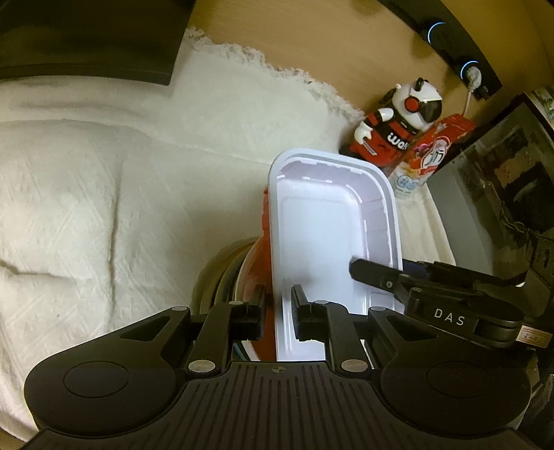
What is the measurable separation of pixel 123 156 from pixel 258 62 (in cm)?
27.3

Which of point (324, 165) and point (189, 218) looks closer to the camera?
point (324, 165)

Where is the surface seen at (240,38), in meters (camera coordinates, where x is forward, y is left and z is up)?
(0.351, 0.061, 0.320)

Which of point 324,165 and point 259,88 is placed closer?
point 324,165

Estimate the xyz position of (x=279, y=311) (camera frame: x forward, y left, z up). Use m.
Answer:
(0.137, -0.002, -0.046)

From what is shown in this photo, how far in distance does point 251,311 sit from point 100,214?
224mm

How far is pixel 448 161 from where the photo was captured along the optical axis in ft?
1.810

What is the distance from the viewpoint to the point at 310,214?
8.09 inches

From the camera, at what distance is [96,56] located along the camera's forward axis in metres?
0.209

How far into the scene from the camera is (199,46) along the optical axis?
1.054 ft

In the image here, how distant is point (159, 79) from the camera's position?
0.890 feet

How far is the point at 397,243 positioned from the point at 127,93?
1.244ft

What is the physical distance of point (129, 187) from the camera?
26.8 cm

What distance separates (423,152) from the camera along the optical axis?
43.3 cm

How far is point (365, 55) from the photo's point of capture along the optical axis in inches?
15.37

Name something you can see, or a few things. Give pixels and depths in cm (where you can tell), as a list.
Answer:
- white rectangular tray [325, 222]: 21.0 cm
- white textured cloth [87, 208]: 22.2 cm
- red-and-white bowl [253, 273]
- dark appliance [502, 180]

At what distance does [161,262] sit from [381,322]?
246 mm

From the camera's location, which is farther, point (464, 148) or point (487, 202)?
point (464, 148)
